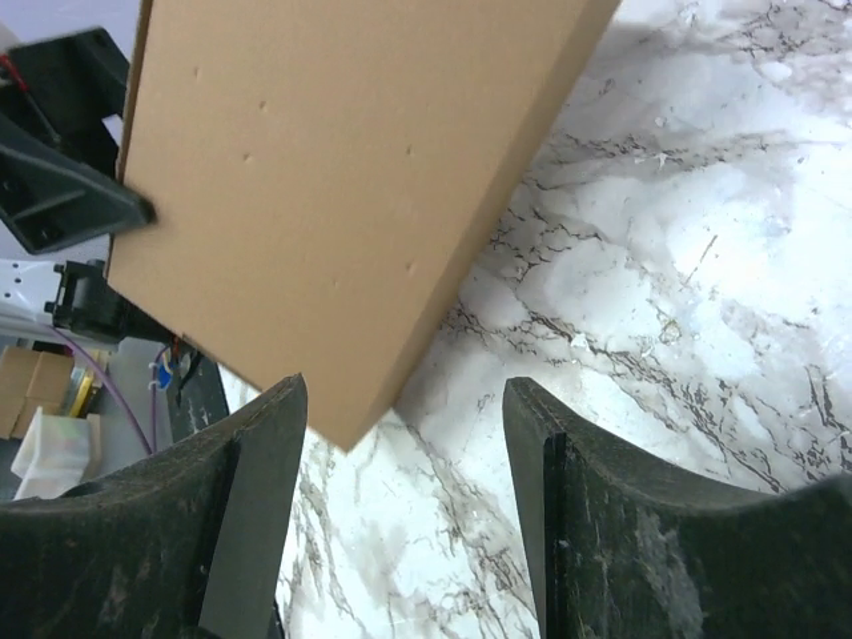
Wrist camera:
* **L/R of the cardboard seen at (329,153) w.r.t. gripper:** Left.
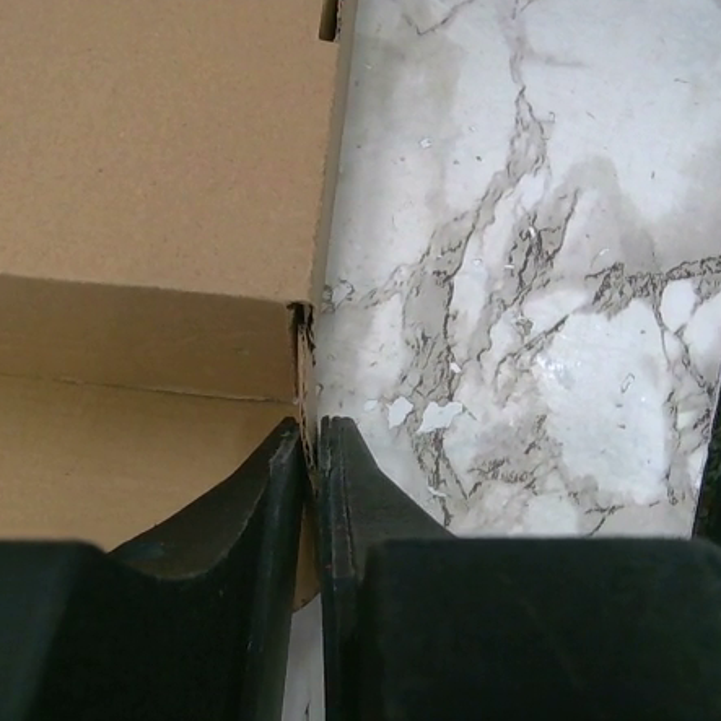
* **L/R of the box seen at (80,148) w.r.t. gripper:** Left.
